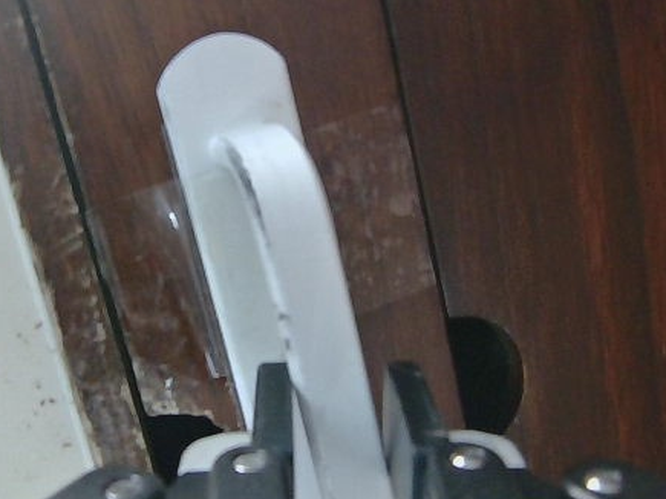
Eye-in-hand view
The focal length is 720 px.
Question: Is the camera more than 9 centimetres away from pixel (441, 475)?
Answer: Yes

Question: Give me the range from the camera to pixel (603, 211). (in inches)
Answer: Depth: 7.8 inches.

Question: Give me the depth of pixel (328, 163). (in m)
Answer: About 0.171 metres from the camera.

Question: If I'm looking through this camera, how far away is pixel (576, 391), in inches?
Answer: It's about 8.1 inches away.

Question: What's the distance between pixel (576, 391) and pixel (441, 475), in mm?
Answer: Estimated: 109 millimetres.

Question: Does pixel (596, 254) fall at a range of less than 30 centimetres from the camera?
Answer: Yes

